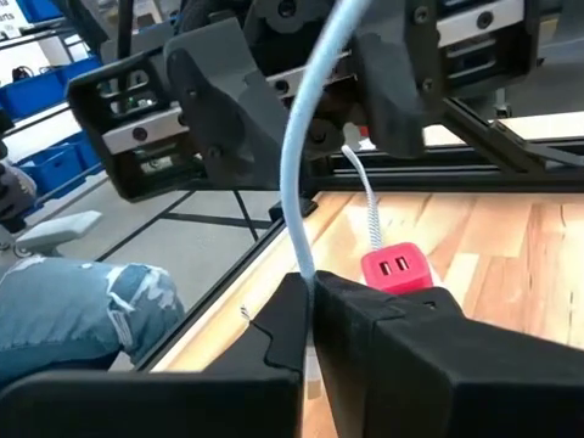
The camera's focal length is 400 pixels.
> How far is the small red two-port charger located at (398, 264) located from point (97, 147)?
About 16 cm.
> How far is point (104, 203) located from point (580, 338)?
About 336 cm.
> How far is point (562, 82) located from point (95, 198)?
About 331 cm.
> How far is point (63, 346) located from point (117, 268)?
About 15 cm.
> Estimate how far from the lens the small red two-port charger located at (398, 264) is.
About 22 cm.
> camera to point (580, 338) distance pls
About 24 cm.
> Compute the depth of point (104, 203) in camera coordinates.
About 313 cm.
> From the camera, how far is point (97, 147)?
About 16 cm.
